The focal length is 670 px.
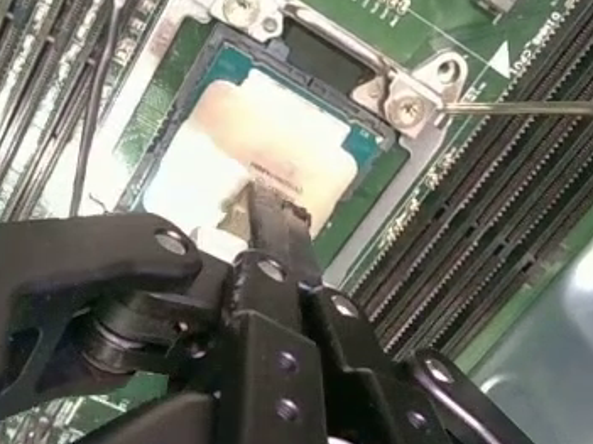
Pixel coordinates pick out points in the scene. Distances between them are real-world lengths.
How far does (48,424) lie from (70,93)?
0.106 meters

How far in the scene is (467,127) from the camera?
177 millimetres

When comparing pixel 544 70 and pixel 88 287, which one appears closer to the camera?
pixel 88 287

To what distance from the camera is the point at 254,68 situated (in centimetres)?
16.1

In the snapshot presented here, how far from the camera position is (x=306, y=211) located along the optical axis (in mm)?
157

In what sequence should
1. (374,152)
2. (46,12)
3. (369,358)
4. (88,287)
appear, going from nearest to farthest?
(88,287) → (369,358) → (46,12) → (374,152)

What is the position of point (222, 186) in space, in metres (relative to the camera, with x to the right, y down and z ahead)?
(-0.019, -0.009, 0.168)

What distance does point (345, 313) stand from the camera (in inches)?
5.16

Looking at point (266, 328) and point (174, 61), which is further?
point (174, 61)

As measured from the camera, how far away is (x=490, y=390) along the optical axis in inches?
7.86

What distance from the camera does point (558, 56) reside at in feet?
0.550

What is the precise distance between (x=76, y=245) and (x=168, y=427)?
0.033m

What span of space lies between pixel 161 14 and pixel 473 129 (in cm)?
8.3

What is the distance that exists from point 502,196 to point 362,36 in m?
0.056

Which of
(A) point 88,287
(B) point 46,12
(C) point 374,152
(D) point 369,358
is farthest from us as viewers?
(C) point 374,152

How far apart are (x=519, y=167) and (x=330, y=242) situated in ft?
0.170

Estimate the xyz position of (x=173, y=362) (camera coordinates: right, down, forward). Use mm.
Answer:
(-21, 24, 110)

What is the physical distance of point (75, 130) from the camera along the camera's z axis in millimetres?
164

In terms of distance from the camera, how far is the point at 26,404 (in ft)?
0.311

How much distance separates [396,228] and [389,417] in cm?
9.7

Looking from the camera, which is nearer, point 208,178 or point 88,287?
point 88,287

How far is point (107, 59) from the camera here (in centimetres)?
15.8

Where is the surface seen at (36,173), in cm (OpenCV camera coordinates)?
(-6.7, -1.3, 16.7)
